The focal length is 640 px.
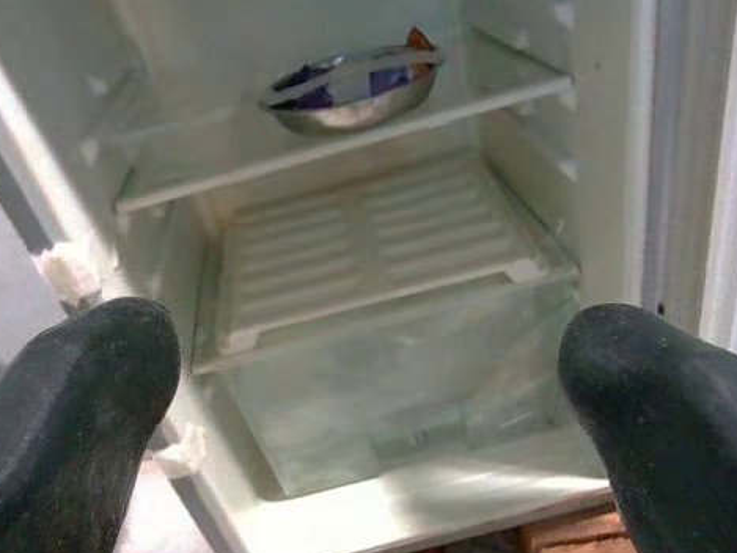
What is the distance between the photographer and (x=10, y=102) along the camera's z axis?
387mm

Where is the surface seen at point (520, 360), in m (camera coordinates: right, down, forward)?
(0.159, 0.088, 0.677)

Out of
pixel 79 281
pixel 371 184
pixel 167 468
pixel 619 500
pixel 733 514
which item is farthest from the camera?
pixel 371 184

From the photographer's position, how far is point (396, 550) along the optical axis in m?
0.68

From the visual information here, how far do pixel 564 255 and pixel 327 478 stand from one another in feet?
1.18

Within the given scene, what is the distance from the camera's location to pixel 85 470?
0.221 ft

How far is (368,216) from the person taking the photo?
72.4 cm

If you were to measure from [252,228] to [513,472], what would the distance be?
40.8 cm

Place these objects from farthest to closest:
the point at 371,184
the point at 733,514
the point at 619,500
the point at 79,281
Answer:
the point at 371,184
the point at 79,281
the point at 619,500
the point at 733,514

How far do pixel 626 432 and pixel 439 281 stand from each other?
52.0cm

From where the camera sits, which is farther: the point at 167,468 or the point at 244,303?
the point at 244,303

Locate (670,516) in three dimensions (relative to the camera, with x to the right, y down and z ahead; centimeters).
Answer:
(3.5, 2.8, 7.6)

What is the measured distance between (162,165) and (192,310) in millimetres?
179

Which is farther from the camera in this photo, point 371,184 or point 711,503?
point 371,184

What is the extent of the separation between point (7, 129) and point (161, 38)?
340 millimetres

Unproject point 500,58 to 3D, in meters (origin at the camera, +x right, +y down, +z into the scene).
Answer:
(0.126, -0.211, 0.631)

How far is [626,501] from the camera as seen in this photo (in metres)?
0.09

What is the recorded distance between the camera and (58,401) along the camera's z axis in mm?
64

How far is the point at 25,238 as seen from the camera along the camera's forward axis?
0.42 meters

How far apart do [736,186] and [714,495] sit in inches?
12.69

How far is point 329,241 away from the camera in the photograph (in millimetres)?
698

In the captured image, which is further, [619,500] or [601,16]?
[601,16]

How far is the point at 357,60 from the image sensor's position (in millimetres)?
577
